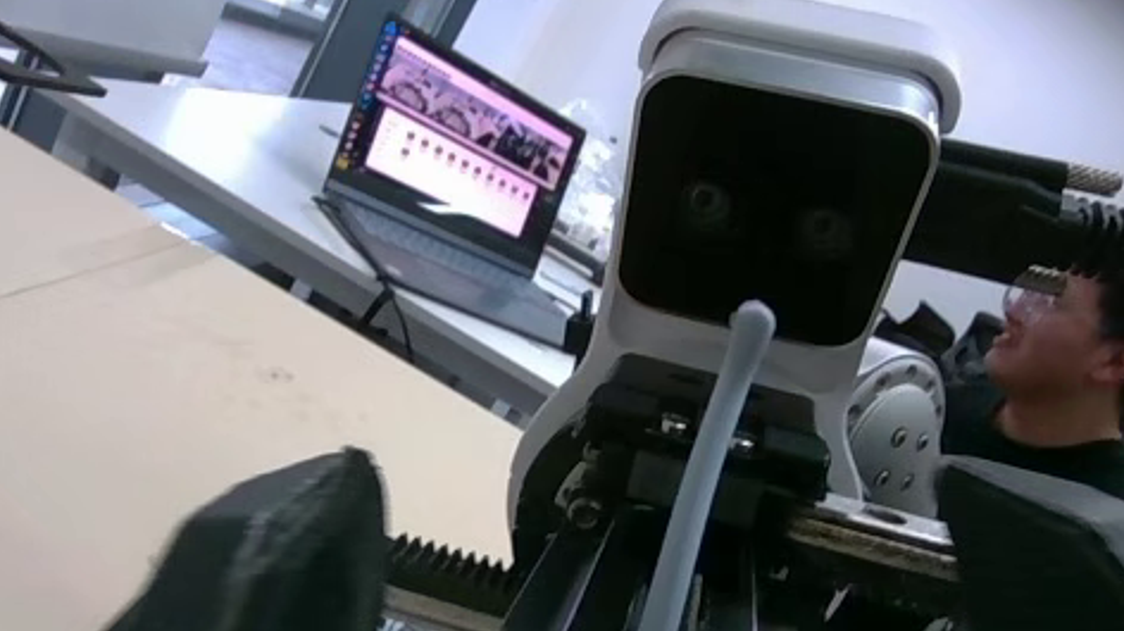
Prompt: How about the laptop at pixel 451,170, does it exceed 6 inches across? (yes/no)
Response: Yes.

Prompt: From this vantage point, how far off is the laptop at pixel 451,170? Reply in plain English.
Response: The range from the camera to the laptop at pixel 451,170 is 121.2 centimetres.

